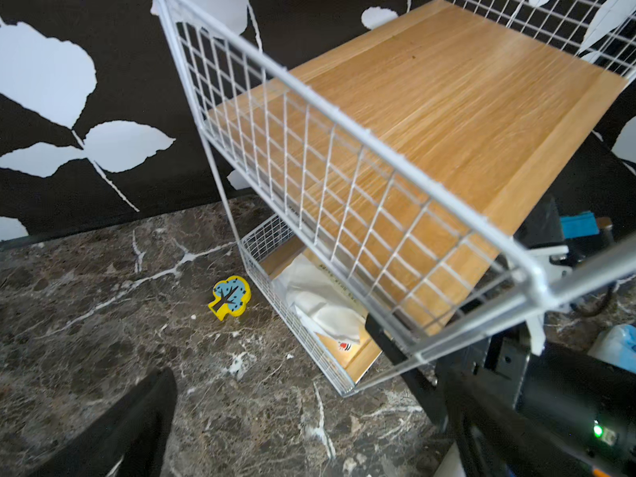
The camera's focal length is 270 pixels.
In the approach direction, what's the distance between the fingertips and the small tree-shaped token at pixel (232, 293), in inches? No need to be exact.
9 inches
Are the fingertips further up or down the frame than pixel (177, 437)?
up
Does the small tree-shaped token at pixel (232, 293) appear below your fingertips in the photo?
no
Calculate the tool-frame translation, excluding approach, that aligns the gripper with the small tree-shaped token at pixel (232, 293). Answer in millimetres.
109 millimetres to the left; 143 millimetres down
